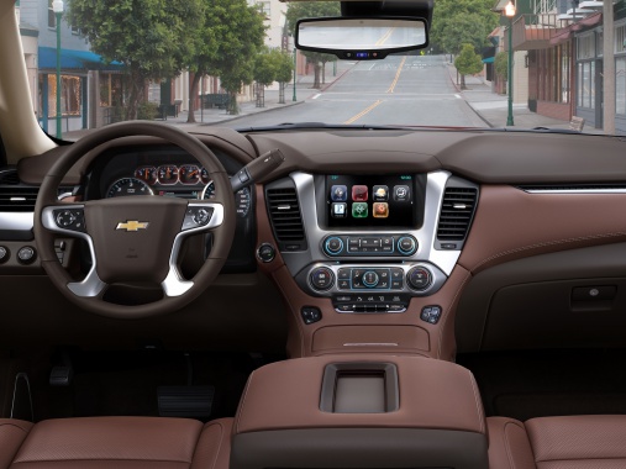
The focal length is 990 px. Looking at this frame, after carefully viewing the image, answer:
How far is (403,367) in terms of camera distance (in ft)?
8.42

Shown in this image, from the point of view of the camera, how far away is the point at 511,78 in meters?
4.79

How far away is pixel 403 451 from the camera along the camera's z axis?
2.12 m

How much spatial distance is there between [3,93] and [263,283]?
1.29m

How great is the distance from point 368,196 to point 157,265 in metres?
1.01

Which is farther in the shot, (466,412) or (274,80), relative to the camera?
(274,80)

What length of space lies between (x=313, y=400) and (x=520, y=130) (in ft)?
6.22

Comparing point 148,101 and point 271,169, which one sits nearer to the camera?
point 271,169

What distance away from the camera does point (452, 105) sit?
185 inches

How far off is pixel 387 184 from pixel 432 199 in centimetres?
17

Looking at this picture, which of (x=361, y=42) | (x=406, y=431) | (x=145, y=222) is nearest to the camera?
(x=406, y=431)

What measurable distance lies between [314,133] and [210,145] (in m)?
0.55

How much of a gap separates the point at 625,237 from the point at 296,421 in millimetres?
1851

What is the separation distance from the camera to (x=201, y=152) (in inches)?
112

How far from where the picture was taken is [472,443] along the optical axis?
2.15 m

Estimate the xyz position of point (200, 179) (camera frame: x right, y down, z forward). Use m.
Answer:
(-0.39, -0.19, 3.48)

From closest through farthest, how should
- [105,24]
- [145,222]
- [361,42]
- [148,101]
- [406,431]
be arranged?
[406,431]
[145,222]
[361,42]
[148,101]
[105,24]

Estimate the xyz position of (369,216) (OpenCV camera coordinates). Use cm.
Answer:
(20, -6, 356)

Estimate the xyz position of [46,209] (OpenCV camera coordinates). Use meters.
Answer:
(-0.78, -0.07, 2.93)

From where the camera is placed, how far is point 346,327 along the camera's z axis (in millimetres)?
3479

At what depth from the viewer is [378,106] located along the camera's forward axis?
15.2 feet

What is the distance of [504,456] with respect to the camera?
8.36 feet

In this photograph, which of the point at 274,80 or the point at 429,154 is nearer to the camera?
the point at 429,154
